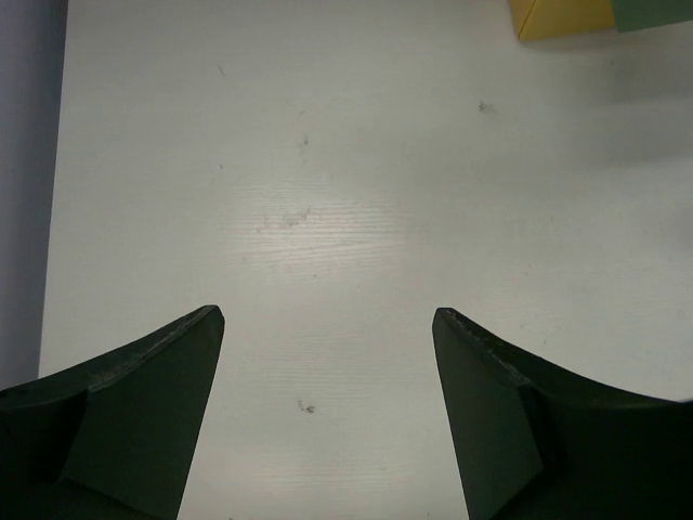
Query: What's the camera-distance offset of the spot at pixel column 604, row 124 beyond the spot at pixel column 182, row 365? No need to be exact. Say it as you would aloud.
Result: thirty-two centimetres
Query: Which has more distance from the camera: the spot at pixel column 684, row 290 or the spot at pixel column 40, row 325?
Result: the spot at pixel column 40, row 325
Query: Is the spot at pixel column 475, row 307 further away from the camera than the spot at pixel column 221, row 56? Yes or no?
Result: no
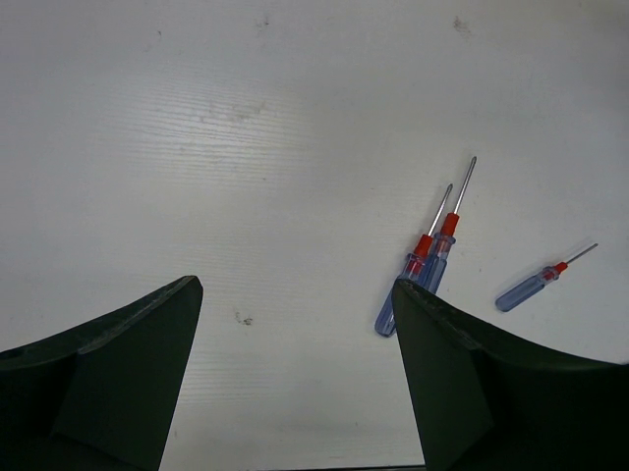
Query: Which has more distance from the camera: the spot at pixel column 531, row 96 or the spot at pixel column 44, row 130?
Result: the spot at pixel column 531, row 96
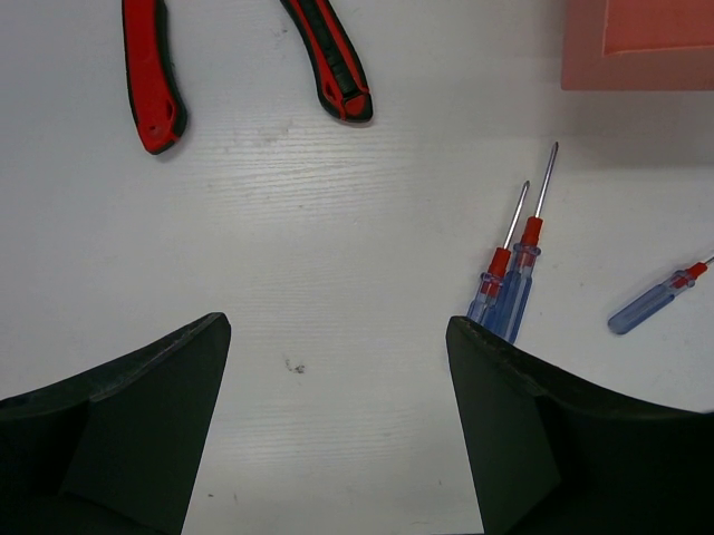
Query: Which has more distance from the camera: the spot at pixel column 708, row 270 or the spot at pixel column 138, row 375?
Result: the spot at pixel column 708, row 270
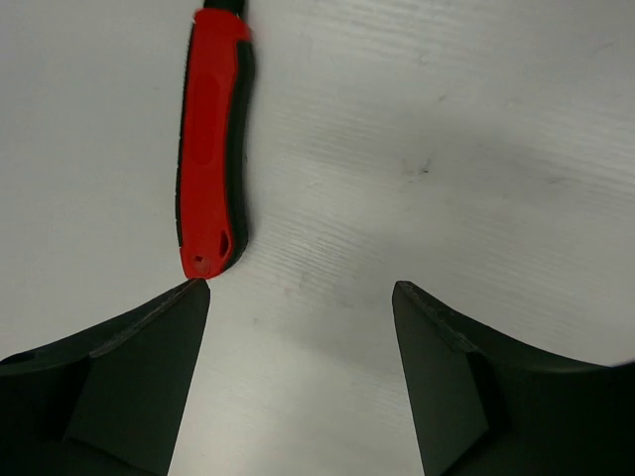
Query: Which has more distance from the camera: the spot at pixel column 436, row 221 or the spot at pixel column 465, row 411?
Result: the spot at pixel column 436, row 221
